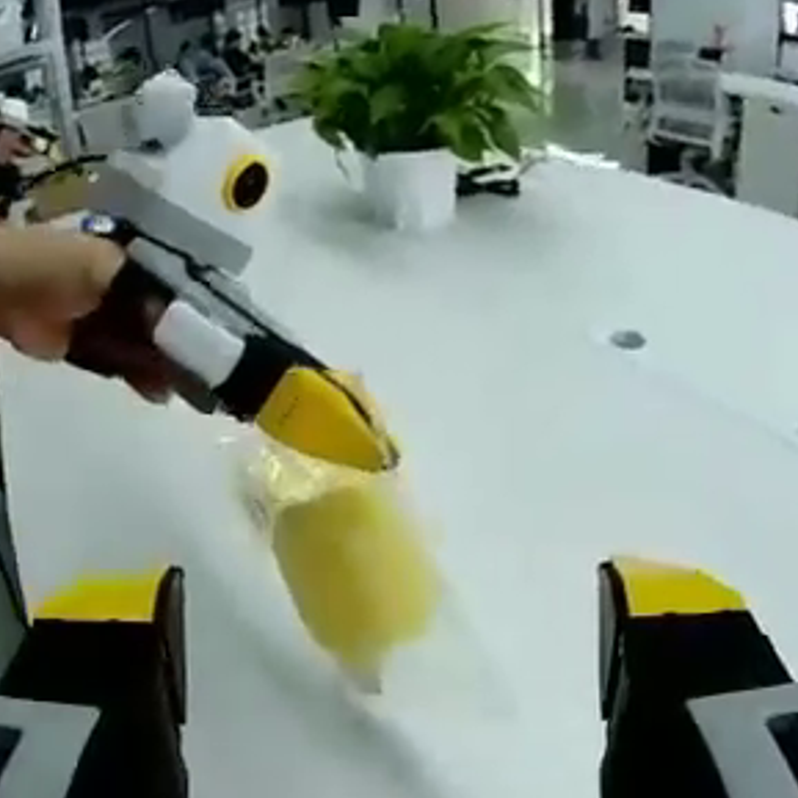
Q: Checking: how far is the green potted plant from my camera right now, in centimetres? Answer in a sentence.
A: The green potted plant sits about 79.3cm away.
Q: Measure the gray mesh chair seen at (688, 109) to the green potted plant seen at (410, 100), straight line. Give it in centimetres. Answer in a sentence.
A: My estimate is 287.1cm.
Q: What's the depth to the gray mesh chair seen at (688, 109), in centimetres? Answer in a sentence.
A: It's about 292.4cm away.
